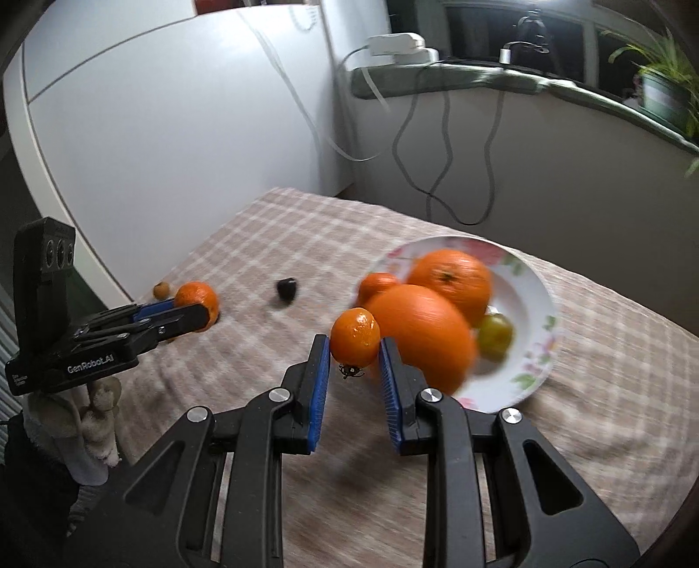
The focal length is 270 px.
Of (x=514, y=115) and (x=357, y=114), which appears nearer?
(x=514, y=115)

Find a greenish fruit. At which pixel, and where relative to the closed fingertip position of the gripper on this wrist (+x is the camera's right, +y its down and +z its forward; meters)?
[495, 334], offset (0.107, 0.007, 0.049)

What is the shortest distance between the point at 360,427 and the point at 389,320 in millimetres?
96

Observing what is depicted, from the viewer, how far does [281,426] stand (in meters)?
0.07

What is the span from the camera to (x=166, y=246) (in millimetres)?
382

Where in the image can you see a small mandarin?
[355,336]

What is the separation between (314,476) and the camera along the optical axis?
5.96 inches

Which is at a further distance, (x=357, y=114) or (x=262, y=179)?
(x=357, y=114)

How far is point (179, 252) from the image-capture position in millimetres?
406

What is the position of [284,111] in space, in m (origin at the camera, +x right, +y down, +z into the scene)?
(-0.140, -0.344, 0.476)

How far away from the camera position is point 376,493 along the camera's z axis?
0.14 metres

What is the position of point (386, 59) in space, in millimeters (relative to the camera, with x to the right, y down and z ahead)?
(83, -505, 475)

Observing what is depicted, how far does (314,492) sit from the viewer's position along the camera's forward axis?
0.14m

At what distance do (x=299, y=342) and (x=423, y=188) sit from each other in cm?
48.7

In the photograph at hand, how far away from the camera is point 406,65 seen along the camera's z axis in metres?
0.43

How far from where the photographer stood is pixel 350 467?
0.507 feet

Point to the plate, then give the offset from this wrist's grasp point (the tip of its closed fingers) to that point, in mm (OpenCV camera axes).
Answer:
(531,279), offset (163, -33, 78)

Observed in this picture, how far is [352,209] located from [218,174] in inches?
10.20

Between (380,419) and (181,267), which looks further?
(181,267)

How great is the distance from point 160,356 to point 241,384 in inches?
5.09
